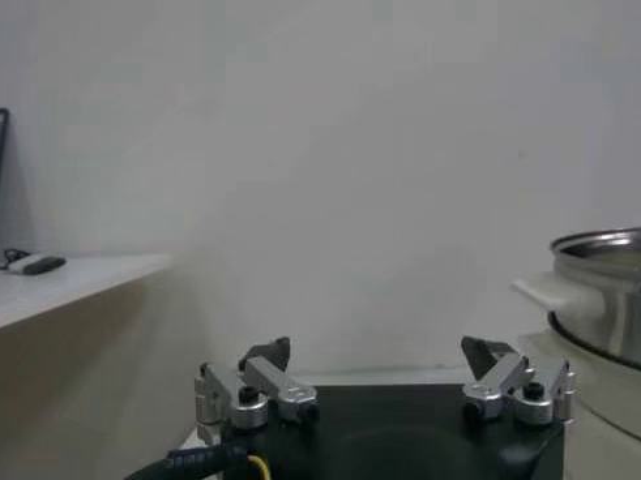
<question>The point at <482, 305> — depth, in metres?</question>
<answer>0.640</answer>
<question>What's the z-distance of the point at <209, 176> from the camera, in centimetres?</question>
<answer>66.5</answer>
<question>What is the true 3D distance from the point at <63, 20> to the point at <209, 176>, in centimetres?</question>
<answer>31.1</answer>
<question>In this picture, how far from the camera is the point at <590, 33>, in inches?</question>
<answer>22.4</answer>
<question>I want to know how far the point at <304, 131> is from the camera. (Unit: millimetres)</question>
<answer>638</answer>
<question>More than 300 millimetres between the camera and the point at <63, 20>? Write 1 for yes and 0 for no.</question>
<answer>1</answer>
